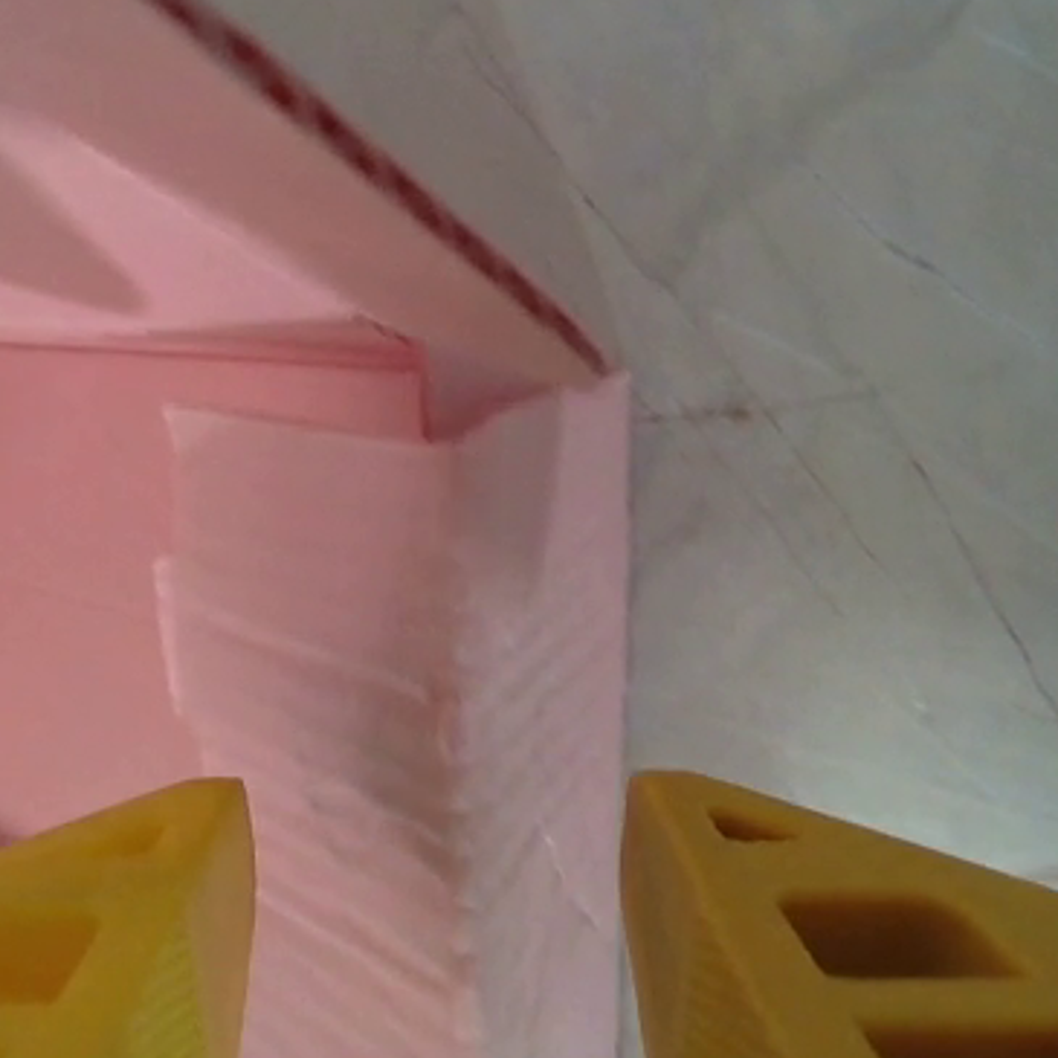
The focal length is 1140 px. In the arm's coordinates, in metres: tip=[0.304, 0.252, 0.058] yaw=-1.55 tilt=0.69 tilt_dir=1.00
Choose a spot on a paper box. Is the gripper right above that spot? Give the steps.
Paper box: at (123, 442)
Going straight down, the gripper lands at: (519, 779)
Error right in the image: about -0.085 m
Error up in the image: about 0.024 m
Image right, in the arm's axes = (cos(yaw), sin(yaw)) = (cos(-1.55), sin(-1.55)) = (0.021, -1.000)
Image up, in the arm's axes = (-sin(yaw), cos(yaw)) = (1.000, 0.021)
Move = error right * image right + error up * image up = -0.085 * (0.021, -1.000) + 0.024 * (1.000, 0.021) = (0.022, 0.086) m
Goal = tip + move = (0.304, 0.252) + (0.022, 0.086) = (0.326, 0.338) m
Distance to move = sqrt(0.022^2 + 0.086^2) = 0.089 m
Lined up (within 0.02 m)? 0.089 >= 0.02, so no
